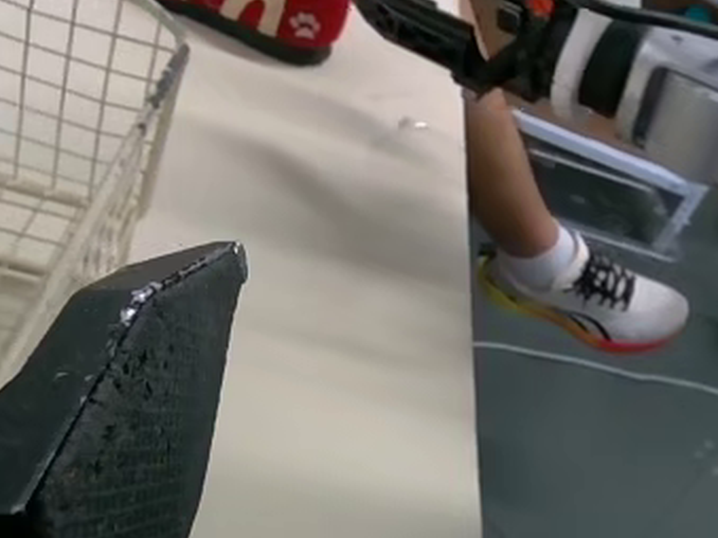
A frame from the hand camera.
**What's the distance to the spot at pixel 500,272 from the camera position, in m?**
1.082 m

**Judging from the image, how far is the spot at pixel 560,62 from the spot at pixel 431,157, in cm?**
12.6 cm

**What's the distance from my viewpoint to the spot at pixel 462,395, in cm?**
36.5 cm

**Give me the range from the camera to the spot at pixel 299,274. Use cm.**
38.9 cm

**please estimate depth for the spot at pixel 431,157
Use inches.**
19.7 in

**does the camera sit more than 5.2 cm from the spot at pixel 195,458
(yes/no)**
yes

